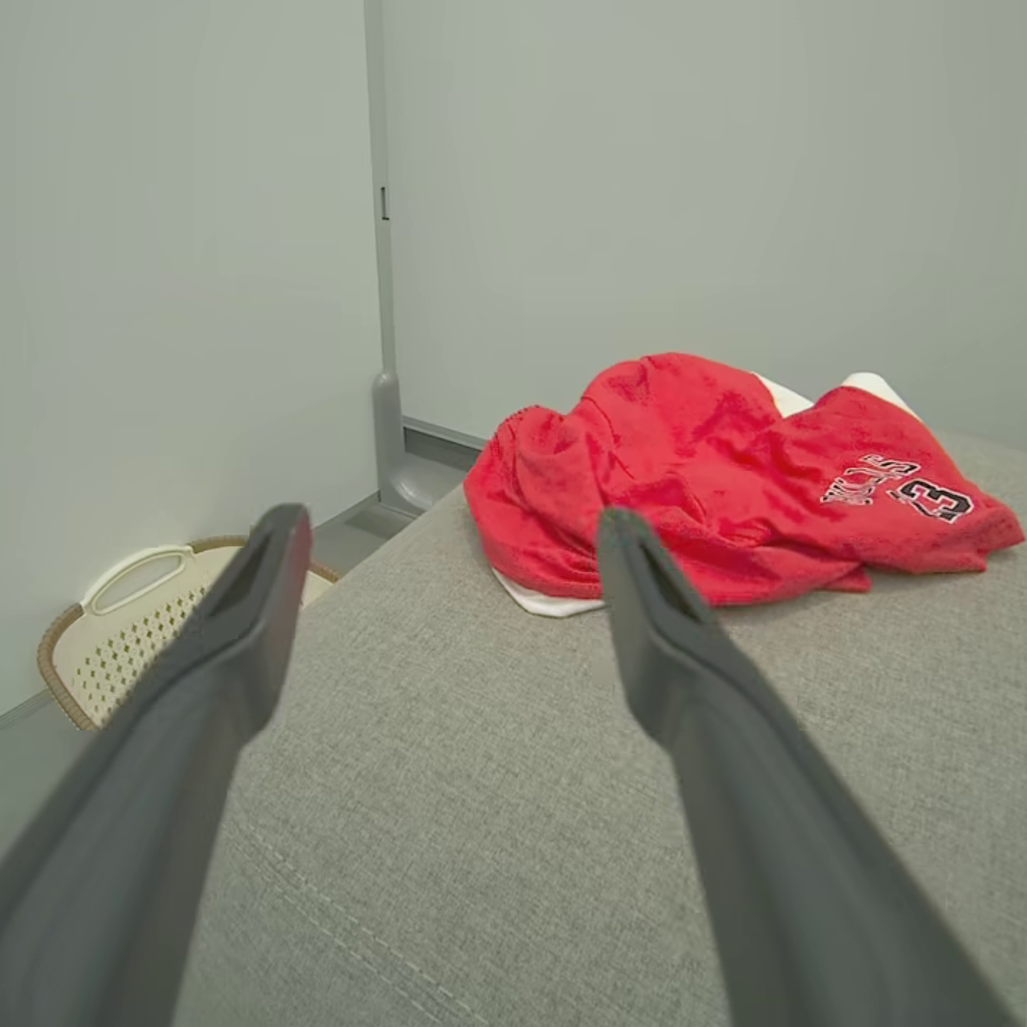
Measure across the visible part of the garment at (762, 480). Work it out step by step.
Actual span ≈ 25.2 cm
Opposite edges: (470, 473), (973, 486)
Apparent span = √((973 - 470)² + (486 - 473)²) = 503 px
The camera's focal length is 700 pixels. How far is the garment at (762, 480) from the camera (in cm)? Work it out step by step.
Depth = focal length × actual span / apparent span = 700 × 25.2 / 503 = 35.1 cm
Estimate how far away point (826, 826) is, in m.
0.061
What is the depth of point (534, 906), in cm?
22.1
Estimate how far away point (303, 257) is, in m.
0.709
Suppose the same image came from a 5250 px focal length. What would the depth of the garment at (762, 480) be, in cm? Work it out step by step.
Depth = focal length × actual span / apparent span = 5250 × 25.2 / 503 = 263.0 cm
